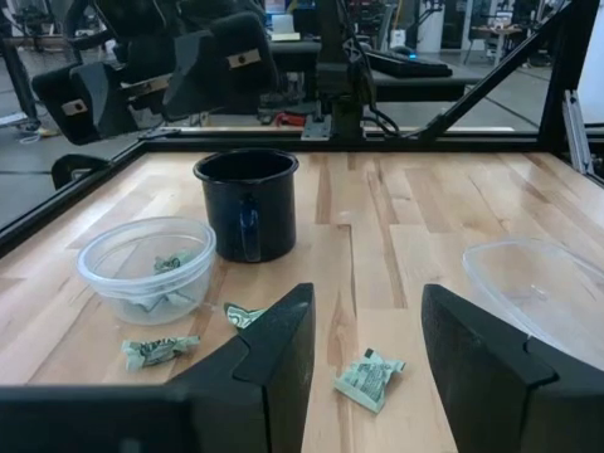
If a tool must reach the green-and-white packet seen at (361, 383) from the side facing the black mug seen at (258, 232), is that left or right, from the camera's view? Left
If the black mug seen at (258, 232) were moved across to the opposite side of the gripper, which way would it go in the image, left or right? Right
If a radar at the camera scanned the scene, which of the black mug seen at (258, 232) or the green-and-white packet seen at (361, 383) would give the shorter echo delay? The green-and-white packet
